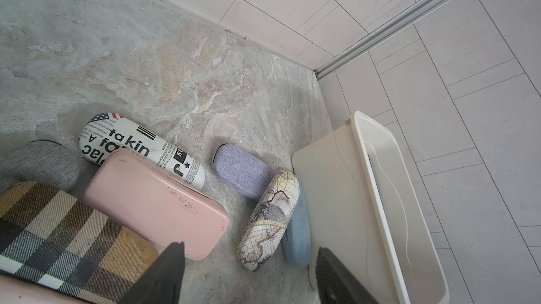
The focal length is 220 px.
To get the pink case at x=167, y=211 more centred, should the arm rotate the camera a bit left?
=> Yes.
For someone behind the camera facing the same way, is the pink case at x=167, y=211 on their left-hand side?
=> Yes.
